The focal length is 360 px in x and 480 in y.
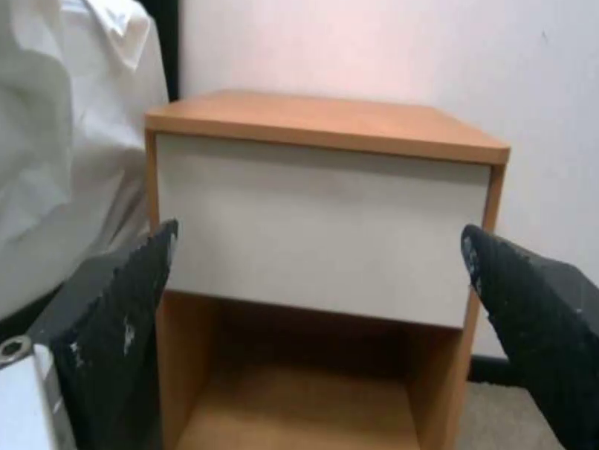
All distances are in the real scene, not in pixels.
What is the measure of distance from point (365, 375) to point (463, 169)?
0.40m

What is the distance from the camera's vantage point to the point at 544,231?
69.5 cm

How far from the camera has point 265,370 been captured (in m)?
0.67

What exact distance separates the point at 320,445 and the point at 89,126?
17.71 inches

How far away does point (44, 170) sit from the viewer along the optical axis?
0.26 metres

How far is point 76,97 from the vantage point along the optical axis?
0.38 metres

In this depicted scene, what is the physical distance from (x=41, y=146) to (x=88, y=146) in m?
0.14

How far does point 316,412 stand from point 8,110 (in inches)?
20.17

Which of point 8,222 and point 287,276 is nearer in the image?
point 8,222

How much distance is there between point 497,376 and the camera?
76.6cm

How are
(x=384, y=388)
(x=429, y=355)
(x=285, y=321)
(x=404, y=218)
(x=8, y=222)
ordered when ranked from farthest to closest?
(x=285, y=321)
(x=384, y=388)
(x=429, y=355)
(x=404, y=218)
(x=8, y=222)

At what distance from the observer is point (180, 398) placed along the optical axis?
52.1cm

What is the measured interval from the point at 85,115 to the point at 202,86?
33.0cm

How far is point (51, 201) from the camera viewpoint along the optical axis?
272 millimetres

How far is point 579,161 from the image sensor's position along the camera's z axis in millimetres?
660

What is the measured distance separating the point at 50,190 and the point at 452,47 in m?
0.62

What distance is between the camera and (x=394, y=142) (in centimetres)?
35.4

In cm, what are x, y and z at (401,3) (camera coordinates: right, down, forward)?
(17.7, -28.7, 63.2)

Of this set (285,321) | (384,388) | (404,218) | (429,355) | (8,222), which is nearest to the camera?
(8,222)

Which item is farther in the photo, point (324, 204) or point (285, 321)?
point (285, 321)

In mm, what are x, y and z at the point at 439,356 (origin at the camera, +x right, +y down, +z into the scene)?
(193, 135, 499)

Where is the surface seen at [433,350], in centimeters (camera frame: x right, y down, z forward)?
(19.5, 13.7, 52.7)

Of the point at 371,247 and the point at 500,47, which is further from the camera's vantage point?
the point at 500,47
